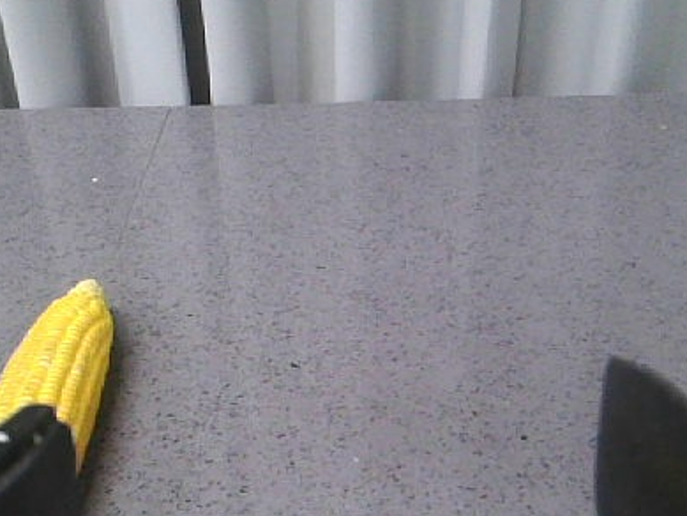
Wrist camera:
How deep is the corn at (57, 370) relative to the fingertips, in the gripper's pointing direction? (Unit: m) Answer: 0.26
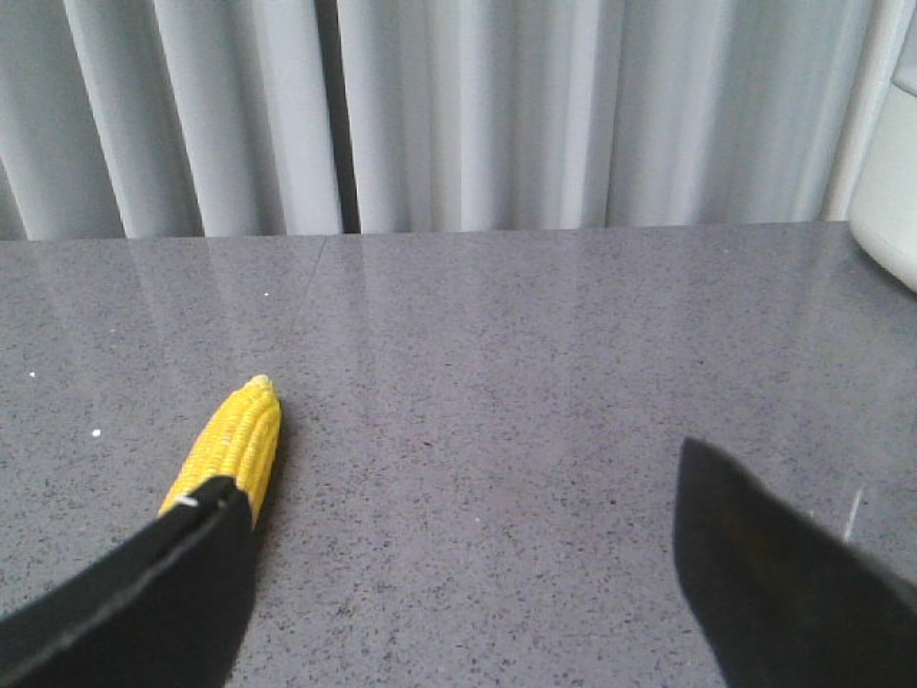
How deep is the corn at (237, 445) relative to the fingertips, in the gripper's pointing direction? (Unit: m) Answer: 0.26
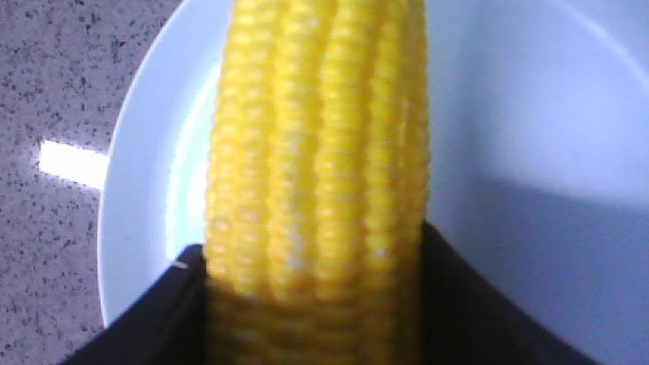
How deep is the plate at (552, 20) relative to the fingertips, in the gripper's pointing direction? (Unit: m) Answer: 0.03
